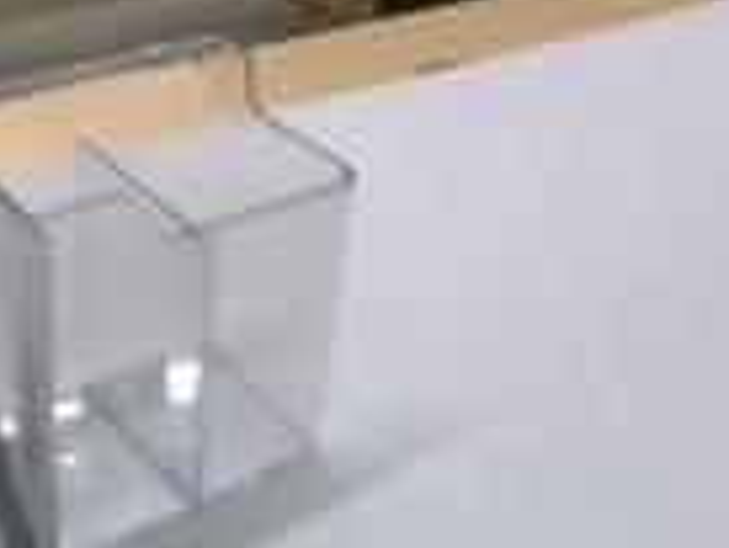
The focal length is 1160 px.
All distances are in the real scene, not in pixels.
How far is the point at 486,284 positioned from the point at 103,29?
1.509 m

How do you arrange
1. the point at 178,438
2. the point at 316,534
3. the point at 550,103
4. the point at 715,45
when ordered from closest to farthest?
1. the point at 178,438
2. the point at 316,534
3. the point at 550,103
4. the point at 715,45

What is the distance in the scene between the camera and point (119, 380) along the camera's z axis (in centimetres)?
25.1

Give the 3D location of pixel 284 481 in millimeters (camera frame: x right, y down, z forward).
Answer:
(-22, 54, 311)

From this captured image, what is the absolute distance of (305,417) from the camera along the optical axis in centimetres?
30.8

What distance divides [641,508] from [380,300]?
107 millimetres

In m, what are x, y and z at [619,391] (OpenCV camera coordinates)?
(0.074, 0.034, 0.363)

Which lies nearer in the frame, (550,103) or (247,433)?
(247,433)

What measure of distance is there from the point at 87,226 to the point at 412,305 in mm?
178

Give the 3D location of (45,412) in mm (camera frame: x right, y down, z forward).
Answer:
(-68, 29, 240)

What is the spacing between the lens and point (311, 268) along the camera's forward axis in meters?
0.279

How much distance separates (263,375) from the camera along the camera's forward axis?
286mm

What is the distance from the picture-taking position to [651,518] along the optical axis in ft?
1.047

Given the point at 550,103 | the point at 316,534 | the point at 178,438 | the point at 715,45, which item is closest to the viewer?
the point at 178,438

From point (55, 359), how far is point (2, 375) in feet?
0.040

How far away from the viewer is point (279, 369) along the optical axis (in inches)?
11.41

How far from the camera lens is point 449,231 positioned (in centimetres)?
43.0

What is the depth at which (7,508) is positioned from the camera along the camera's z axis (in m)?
0.248

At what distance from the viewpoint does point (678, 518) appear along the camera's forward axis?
1.052 ft

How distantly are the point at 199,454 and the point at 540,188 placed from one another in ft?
0.730

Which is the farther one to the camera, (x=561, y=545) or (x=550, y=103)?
(x=550, y=103)
